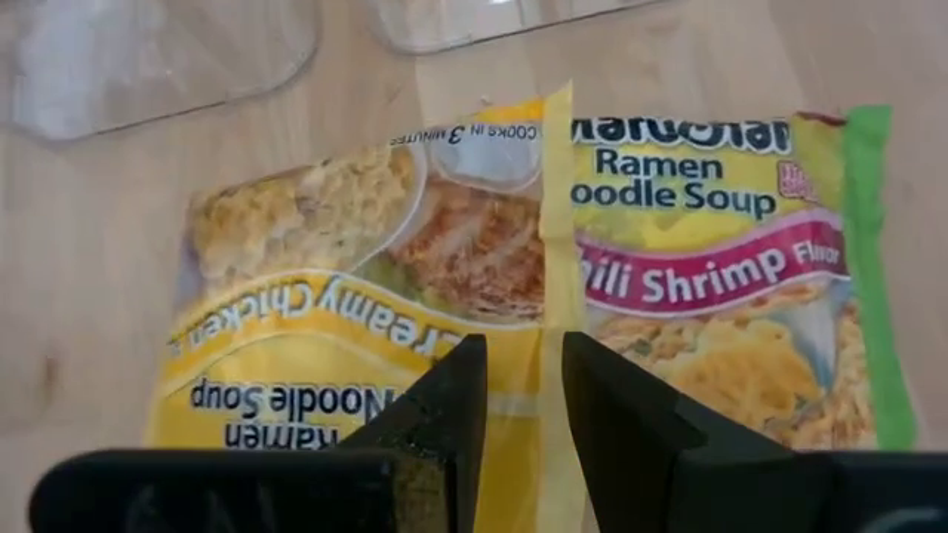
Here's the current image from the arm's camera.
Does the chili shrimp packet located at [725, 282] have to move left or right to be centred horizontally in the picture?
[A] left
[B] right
A
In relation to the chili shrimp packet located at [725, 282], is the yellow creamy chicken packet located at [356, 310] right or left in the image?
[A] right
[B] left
B
